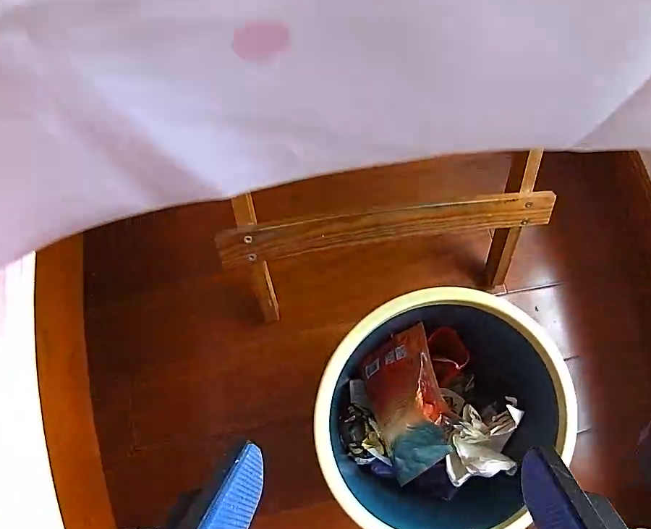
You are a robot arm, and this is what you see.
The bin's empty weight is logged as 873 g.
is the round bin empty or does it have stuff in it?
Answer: It has crumpled trash and wrappers in it.
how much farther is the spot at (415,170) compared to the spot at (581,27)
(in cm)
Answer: Roughly 65.4 centimetres
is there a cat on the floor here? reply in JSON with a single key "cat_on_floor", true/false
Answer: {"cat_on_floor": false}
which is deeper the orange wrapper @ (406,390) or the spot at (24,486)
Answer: The orange wrapper @ (406,390)
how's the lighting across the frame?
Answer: Bright at the left edge, dimmer over the floor
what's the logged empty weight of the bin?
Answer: The bin's logged empty weight is 873 g.
